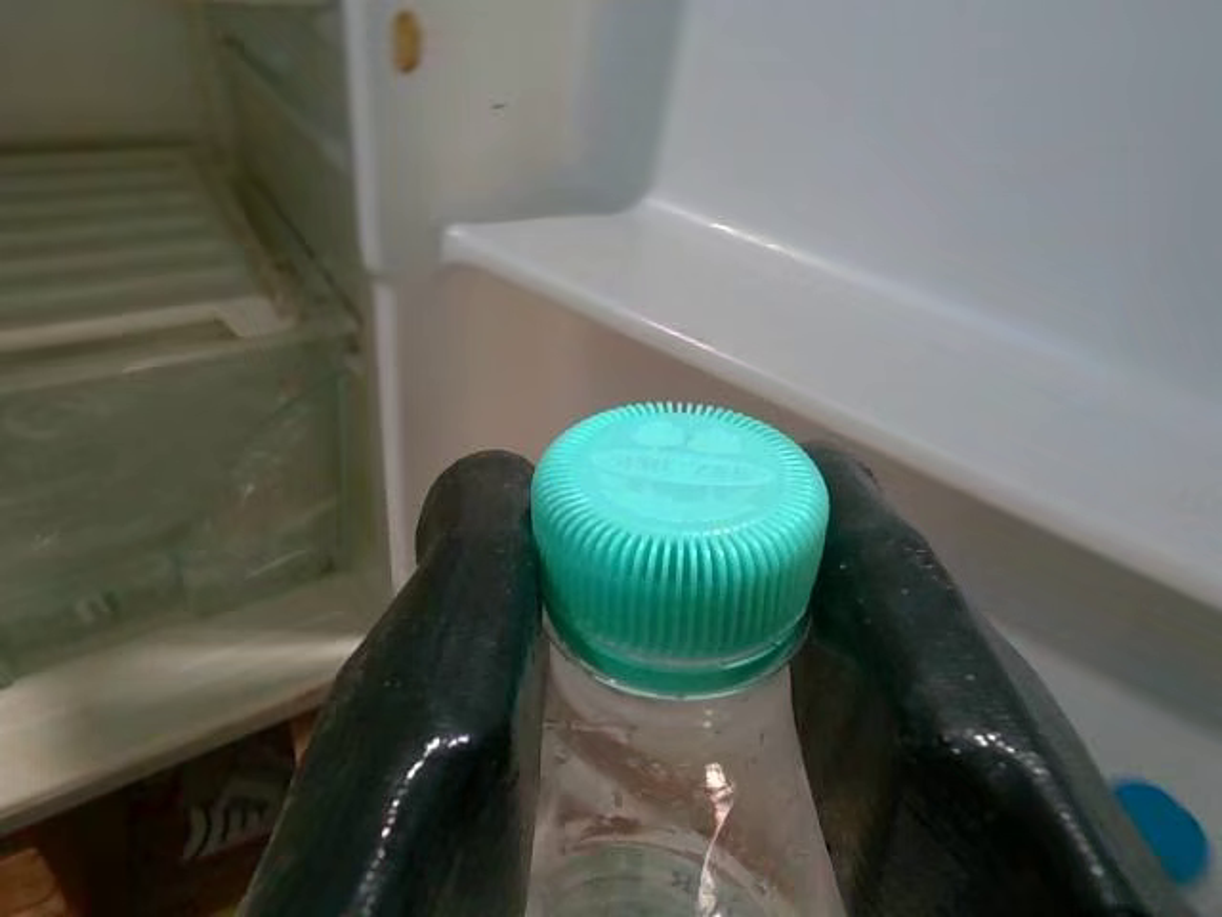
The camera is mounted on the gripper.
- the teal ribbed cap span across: 27 mm
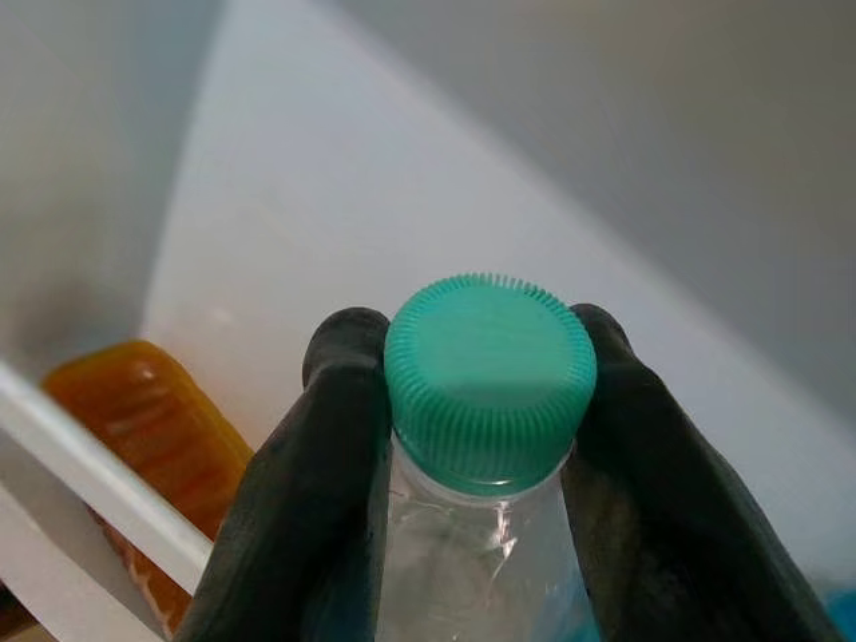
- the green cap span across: 28 mm
